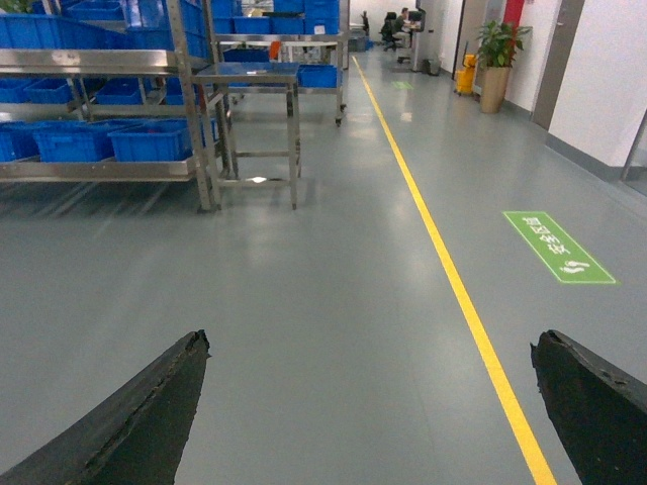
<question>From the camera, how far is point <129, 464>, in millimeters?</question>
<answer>Its depth is about 68 millimeters.</answer>
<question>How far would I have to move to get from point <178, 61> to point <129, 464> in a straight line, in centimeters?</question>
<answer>They're about 230.4 centimeters apart.</answer>
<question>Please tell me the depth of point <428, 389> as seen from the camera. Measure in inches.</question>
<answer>Roughly 52.4 inches from the viewpoint.</answer>
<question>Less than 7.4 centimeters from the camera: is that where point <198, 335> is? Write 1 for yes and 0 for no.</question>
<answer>0</answer>
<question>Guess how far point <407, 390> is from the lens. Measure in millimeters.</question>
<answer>About 1326 millimeters.</answer>
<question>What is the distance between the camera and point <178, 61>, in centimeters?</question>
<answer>201.8 centimeters or so.</answer>
